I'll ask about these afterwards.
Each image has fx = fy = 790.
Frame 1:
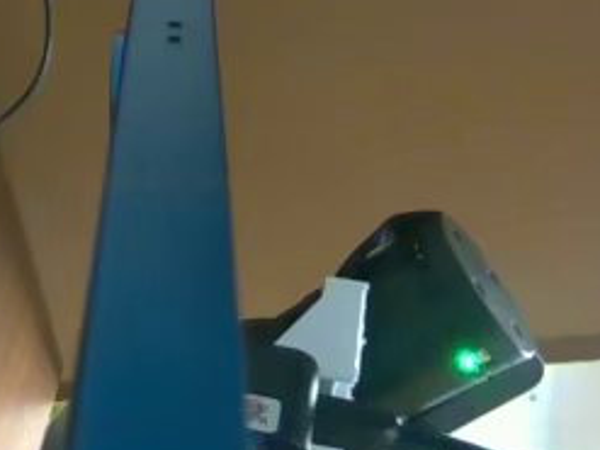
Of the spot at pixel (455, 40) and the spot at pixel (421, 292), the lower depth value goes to the spot at pixel (421, 292).
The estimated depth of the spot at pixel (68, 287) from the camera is 0.953 m.
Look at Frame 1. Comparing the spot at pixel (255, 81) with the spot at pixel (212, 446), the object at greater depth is the spot at pixel (255, 81).
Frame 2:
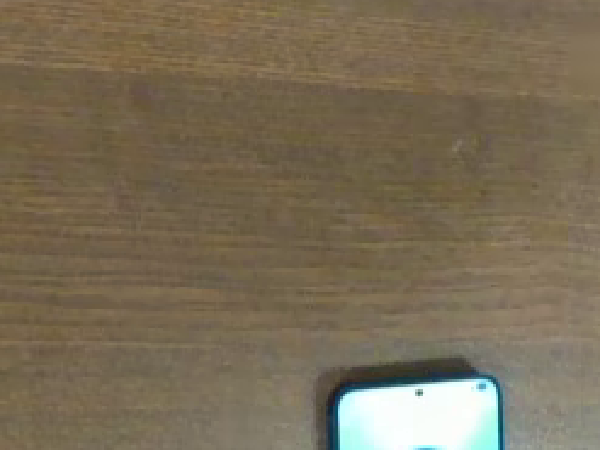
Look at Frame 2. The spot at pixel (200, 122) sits 0.312 m from the camera.
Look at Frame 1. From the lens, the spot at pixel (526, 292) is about 0.972 m away.
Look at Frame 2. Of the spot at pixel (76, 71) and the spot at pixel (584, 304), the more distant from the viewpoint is the spot at pixel (584, 304).
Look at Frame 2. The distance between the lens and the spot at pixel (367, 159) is 0.338 m.
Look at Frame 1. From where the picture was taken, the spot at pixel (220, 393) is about 0.068 m away.
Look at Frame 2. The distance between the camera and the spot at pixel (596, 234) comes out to 0.377 m.
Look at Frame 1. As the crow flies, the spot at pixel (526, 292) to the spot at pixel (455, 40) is 0.312 m.
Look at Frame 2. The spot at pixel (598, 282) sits 0.376 m from the camera.
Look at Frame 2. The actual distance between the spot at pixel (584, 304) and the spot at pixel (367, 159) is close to 0.122 m.
